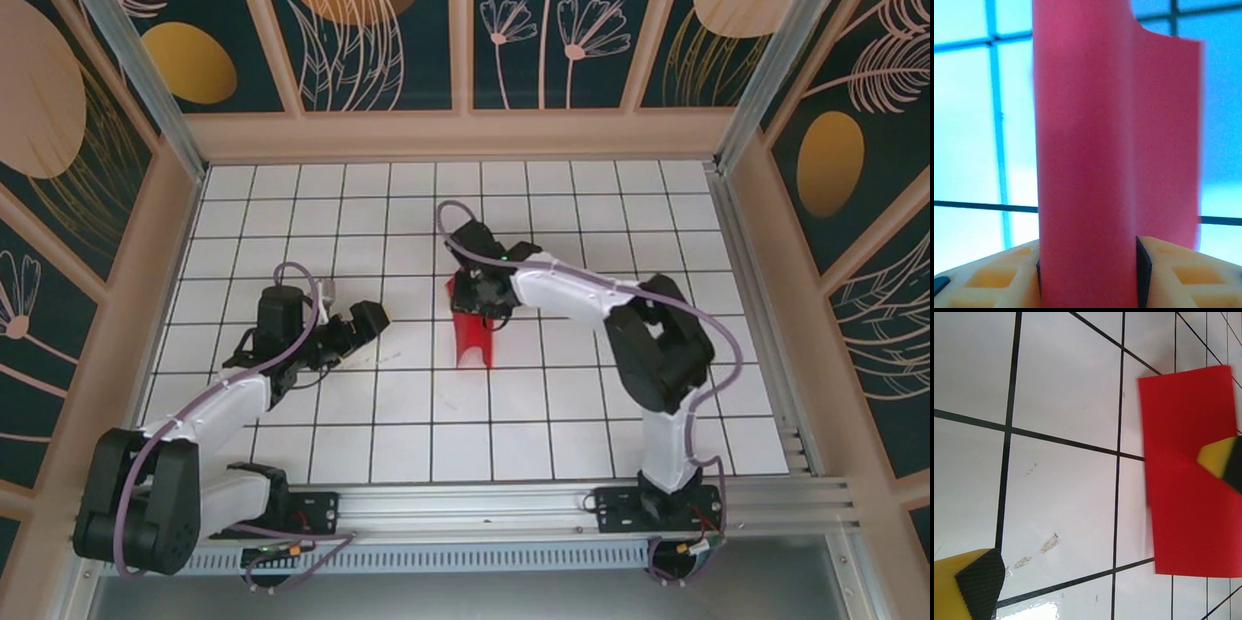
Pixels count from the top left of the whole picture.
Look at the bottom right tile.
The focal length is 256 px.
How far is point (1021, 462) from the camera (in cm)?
15.6
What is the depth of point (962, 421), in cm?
13.2
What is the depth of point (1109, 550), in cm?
21.2
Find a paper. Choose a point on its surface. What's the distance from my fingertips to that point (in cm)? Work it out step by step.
Where the fingertips would meet: pixel (1126, 560), depth ≈ 9.4 cm
Paper: pixel (1192, 512), depth ≈ 24.3 cm
Ahead = object depth − fingertip depth = 24.3 − 9.4 = 14.9 cm
Right of the fingertips ≈ 6.5 cm
Down from the fingertips ≈ 0.8 cm
Distance = √(ahead² + right² + down²) = √(14.9² + 6.5² + 0.8²) = 16.3 cm
